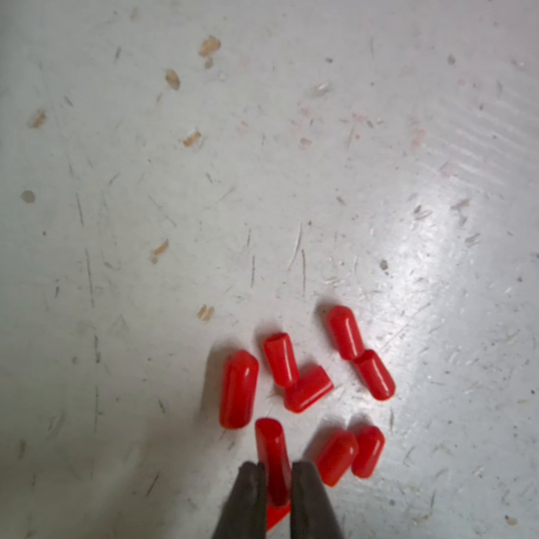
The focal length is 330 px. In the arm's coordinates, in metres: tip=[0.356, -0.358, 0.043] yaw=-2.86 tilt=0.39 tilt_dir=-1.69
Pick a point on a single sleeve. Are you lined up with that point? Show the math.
Single sleeve: pixel (272, 447)
Going straight down, the gripper lands at: (270, 445)
Offset right in the picture ≈ 0.001 m
Offset up in the picture ≈ -0.001 m
Picture right, in the arm's axes = (cos(yaw), sin(yaw)) = (cos(-2.86), sin(-2.86)) = (-0.961, -0.278)
Picture up, in the arm's axes = (-sin(yaw), cos(yaw)) = (0.278, -0.961)
Move = offset right × picture right + offset up × picture up = 0.001 × (-0.961, -0.278) + (-0.001) × (0.278, -0.961) = (-0.001, 0.001) m
Target = tip + move = (0.356, -0.358) + (-0.001, 0.001) = (0.355, -0.357) m
Length of the move = √((-0.001)² + 0.001²) = 0.001 m
Lined up (within 0.02 m)? 0.001 < 0.02, so yes
